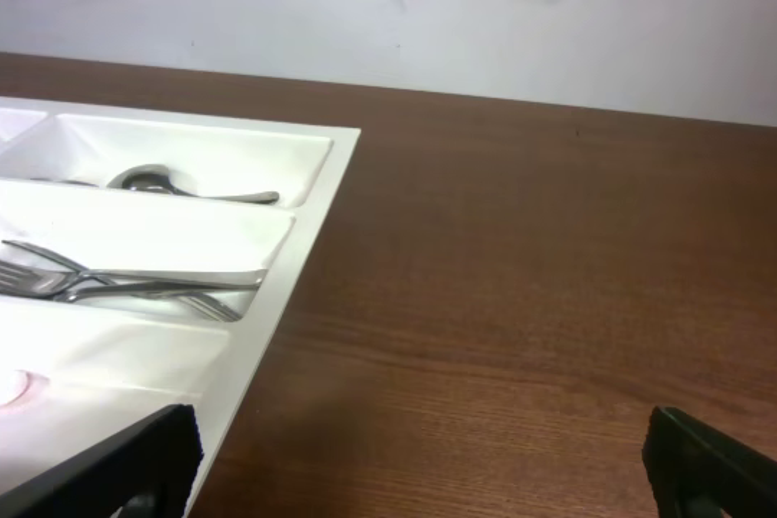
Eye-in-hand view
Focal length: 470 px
remaining end effector advance to the spoon @ 144,179? I need it in cm. Answer: 30.9 cm
Tell me the sideways offset of the fork @ 33,281 relative to the end effector. I need it in cm. Answer: left by 25.8 cm
How far is the spoon @ 144,179 laterally from where the fingertips are? I need it in cm. Answer: left by 23.2 cm
